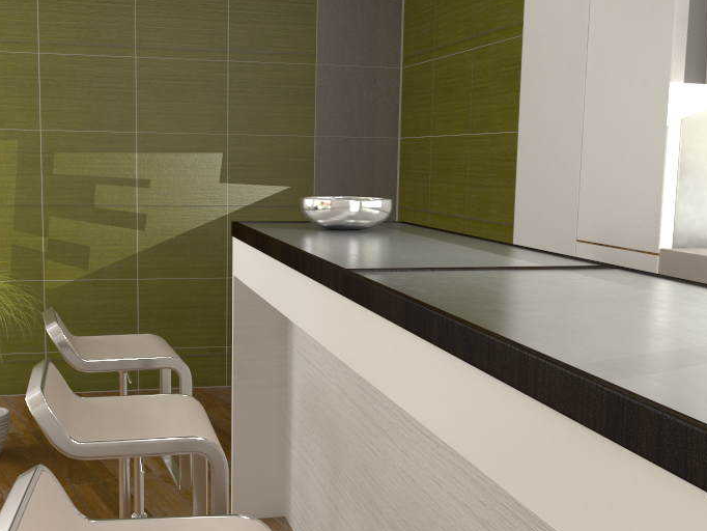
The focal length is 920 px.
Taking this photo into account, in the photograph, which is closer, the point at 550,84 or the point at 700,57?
the point at 700,57

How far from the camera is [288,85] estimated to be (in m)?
5.38

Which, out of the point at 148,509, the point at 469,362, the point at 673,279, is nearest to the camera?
the point at 469,362

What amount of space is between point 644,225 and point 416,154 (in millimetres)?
2269

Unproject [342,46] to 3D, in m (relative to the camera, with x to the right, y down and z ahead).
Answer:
(-0.07, -1.29, 5.45)

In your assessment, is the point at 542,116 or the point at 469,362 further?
the point at 542,116

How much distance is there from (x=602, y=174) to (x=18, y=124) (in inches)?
125

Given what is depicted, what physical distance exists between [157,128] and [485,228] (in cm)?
199

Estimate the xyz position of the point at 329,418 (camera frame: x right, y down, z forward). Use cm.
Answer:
(-8, 48, 286)

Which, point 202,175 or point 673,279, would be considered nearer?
point 673,279

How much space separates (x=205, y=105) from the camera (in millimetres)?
5259

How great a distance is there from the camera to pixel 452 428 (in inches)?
54.2

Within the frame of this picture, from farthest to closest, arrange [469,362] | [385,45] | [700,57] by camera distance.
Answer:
[385,45], [700,57], [469,362]

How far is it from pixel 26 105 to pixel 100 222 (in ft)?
2.46

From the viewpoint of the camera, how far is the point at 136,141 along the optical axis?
517cm

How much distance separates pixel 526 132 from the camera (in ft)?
13.3

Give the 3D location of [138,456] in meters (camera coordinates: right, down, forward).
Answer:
(-0.48, 0.42, 2.01)

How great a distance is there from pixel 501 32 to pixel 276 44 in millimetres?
1558

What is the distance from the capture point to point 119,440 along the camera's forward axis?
6.57 feet

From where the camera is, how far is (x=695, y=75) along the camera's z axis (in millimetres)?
3115

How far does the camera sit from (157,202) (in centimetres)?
524

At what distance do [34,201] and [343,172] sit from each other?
1795 mm

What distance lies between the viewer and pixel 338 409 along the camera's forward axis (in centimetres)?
276
